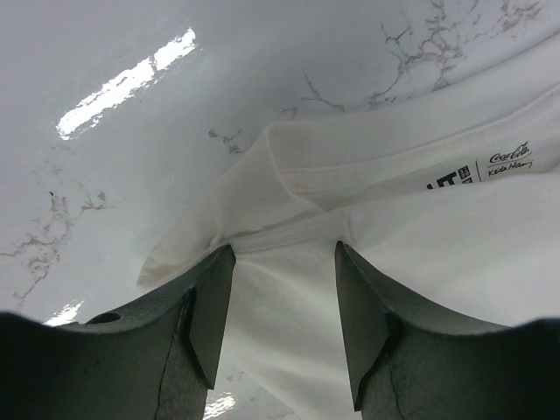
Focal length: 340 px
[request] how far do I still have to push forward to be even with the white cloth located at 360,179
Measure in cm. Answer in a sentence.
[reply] Looking down the gripper's axis, the fingertips are behind the white cloth located at 360,179 by 2.2 cm.
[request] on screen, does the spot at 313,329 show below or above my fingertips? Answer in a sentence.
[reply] In the image, the spot at 313,329 is below the fingertips.
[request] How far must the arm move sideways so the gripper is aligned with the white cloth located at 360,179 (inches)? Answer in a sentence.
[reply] Relative to the jaws, the side-to-side position of the white cloth located at 360,179 is 1.3 in right.
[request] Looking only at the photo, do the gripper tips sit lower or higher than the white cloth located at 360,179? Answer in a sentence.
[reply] In the photo, the gripper tips appear lower than the white cloth located at 360,179.
